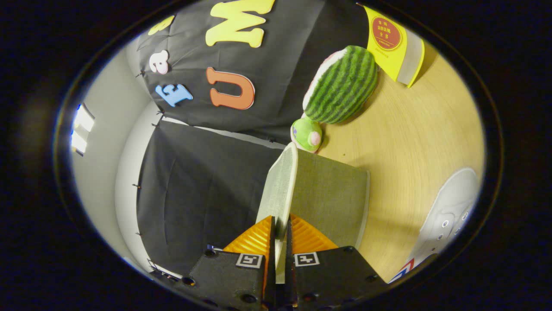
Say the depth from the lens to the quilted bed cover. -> The camera can't see the quilted bed cover from here.
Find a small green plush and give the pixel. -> (307, 134)
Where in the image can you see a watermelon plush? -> (345, 84)
